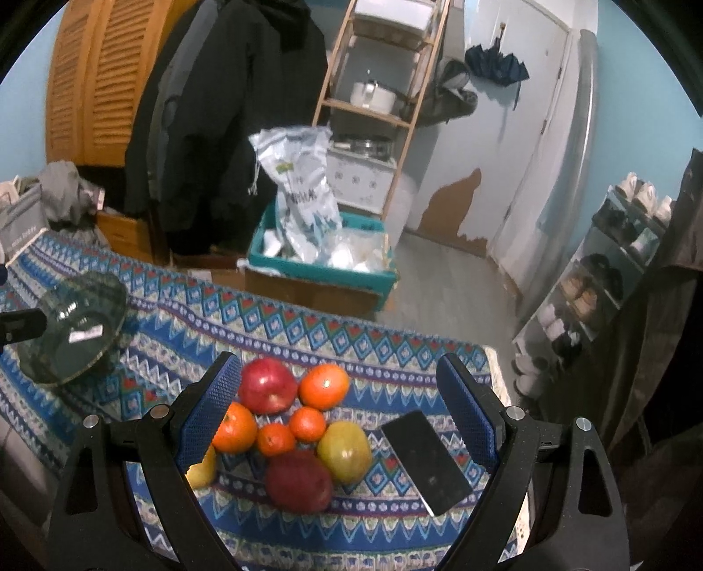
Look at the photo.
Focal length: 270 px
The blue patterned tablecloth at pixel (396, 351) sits 42.6 centimetres from the camera.
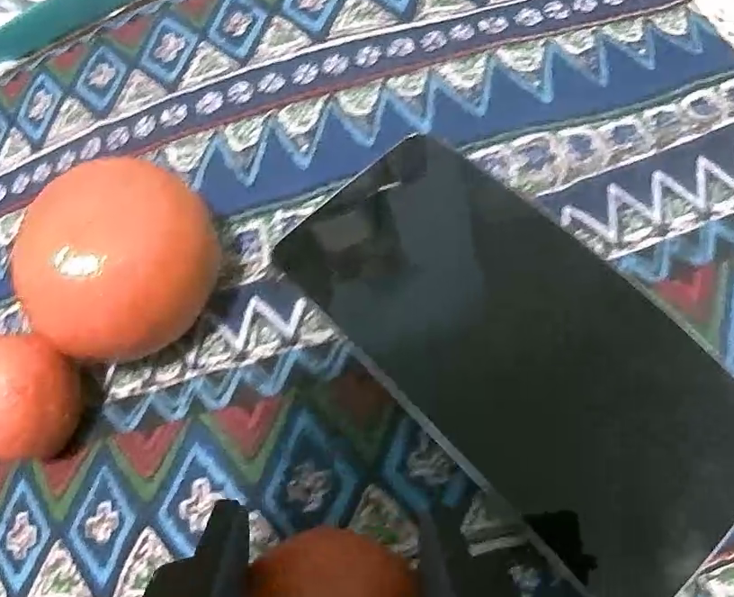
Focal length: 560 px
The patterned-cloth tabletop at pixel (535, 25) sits 21.4 centimetres from the camera.
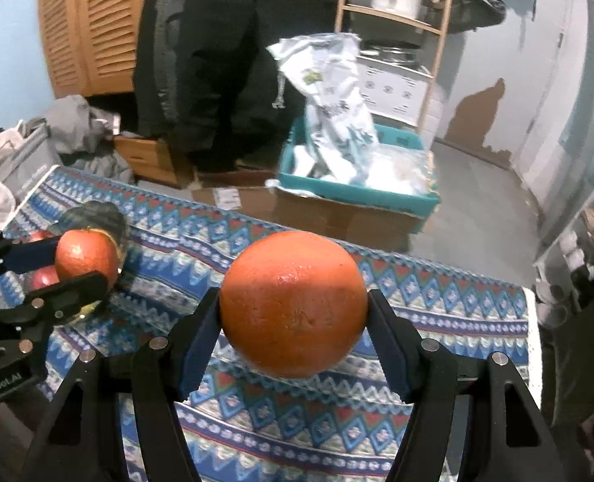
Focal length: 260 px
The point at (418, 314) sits 32.5 centimetres from the camera.
